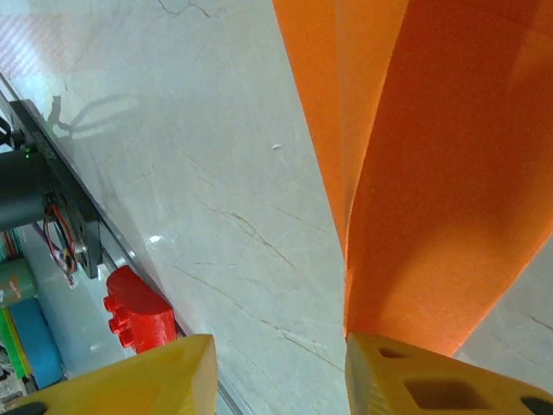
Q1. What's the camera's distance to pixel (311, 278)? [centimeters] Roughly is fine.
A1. 13

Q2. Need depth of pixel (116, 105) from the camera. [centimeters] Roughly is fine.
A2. 21

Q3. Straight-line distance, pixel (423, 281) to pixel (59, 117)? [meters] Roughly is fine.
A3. 0.29

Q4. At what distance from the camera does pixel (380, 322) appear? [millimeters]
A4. 103

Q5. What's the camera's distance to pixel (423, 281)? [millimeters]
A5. 93

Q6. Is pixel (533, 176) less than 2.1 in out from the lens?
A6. nope

